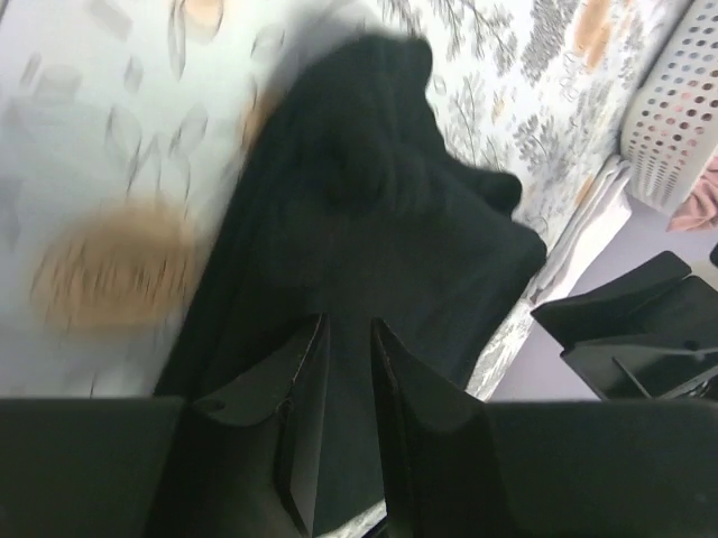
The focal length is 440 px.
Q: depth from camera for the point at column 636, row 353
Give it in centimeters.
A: 26.7 centimeters
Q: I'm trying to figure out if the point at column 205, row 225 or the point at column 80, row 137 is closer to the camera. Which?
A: The point at column 80, row 137
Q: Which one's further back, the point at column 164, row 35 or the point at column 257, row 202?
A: The point at column 257, row 202
